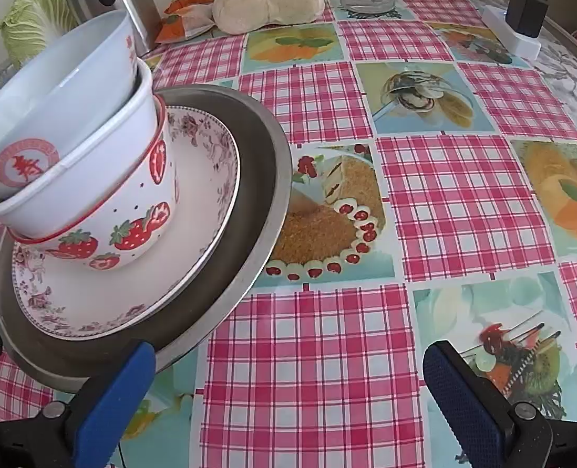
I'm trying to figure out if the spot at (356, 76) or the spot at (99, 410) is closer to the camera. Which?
The nearer one is the spot at (99, 410).
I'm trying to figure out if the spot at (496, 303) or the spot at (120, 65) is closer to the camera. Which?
The nearer one is the spot at (120, 65).
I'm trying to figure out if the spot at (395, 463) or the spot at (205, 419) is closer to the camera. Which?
The nearer one is the spot at (395, 463).
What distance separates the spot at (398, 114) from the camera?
Roughly 26.1 cm.
